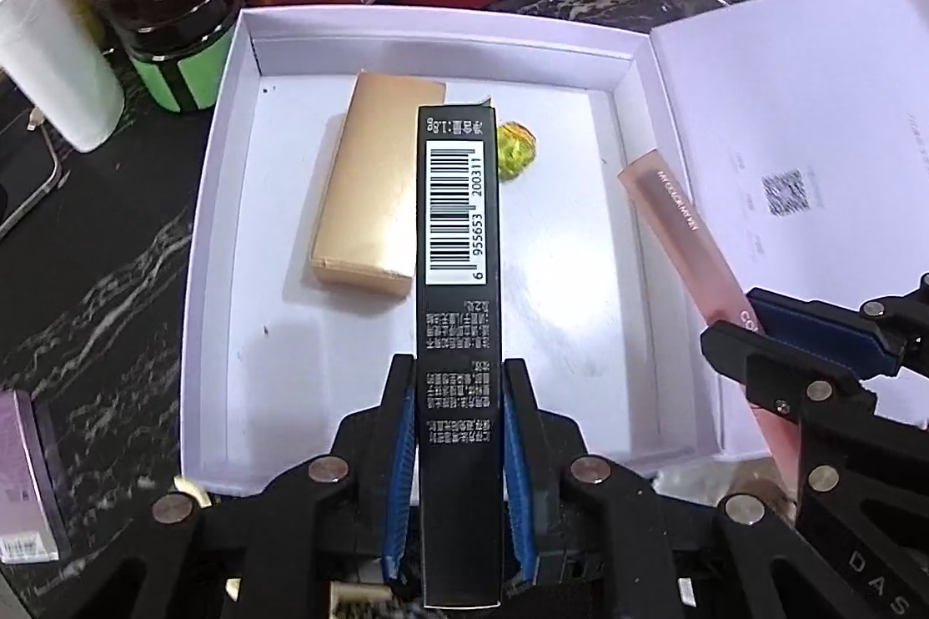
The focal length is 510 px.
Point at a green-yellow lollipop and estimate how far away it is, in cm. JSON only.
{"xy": [521, 151], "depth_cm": 25.2}
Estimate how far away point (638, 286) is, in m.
0.261
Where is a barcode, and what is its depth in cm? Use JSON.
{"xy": [455, 258], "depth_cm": 10.8}
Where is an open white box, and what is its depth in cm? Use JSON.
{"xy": [222, 174], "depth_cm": 21.5}
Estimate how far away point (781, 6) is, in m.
0.209
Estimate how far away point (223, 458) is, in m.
0.196
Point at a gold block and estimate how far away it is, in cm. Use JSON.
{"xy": [364, 191], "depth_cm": 21.6}
